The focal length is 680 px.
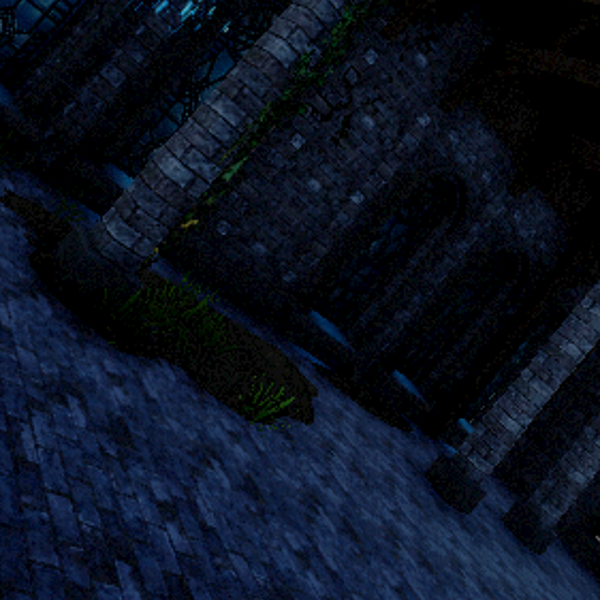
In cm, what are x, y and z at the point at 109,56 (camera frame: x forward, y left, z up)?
(941, 271, 352)

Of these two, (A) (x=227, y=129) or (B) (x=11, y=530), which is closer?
(B) (x=11, y=530)

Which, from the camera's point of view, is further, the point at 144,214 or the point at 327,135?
the point at 327,135

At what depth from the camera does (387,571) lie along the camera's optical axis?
718cm

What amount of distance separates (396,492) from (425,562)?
171cm

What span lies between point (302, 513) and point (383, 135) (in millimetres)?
7578

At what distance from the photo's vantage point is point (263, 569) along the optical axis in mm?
5318

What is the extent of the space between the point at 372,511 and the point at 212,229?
5.32 meters

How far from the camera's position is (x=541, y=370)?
11.9 m

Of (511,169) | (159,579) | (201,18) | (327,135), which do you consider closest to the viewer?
(159,579)

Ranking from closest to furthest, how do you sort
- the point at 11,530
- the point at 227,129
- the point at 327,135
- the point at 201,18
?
the point at 11,530 < the point at 227,129 < the point at 201,18 < the point at 327,135

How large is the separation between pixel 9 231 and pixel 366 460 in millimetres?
5838

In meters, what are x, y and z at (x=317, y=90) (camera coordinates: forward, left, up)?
(11.17, -0.30, 3.60)

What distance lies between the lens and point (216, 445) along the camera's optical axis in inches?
258

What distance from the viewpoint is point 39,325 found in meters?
5.82

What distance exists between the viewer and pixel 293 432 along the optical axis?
8.72 meters

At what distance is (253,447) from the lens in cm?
723

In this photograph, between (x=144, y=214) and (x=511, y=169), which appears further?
(x=511, y=169)

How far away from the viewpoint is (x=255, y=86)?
655 centimetres

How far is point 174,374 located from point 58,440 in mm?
2617

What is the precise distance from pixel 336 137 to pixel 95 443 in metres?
8.13

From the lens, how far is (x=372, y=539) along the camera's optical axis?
7.64 meters

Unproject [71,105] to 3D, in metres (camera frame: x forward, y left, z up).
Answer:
(9.49, 3.24, 2.81)
